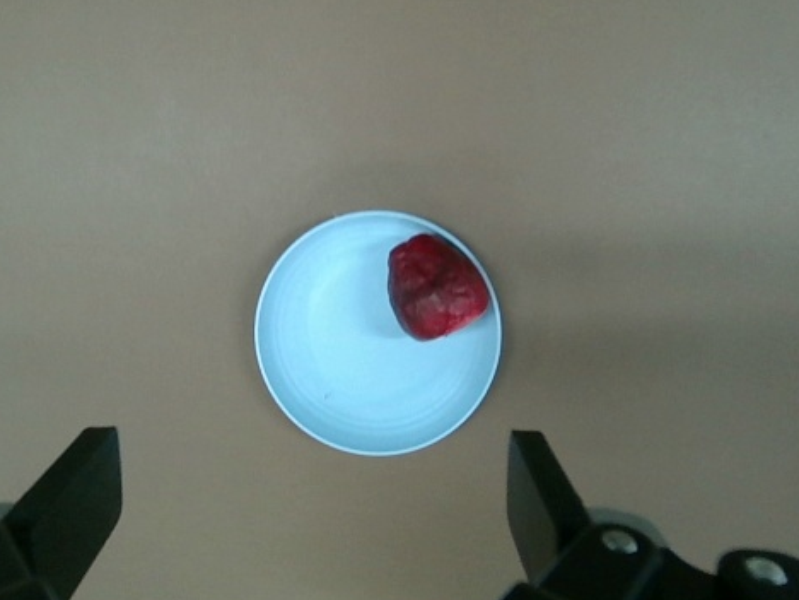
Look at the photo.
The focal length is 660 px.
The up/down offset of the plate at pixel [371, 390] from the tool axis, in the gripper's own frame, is 0.117 metres down.
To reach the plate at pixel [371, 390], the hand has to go right.
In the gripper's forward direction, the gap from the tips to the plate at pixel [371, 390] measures 0.387 metres.
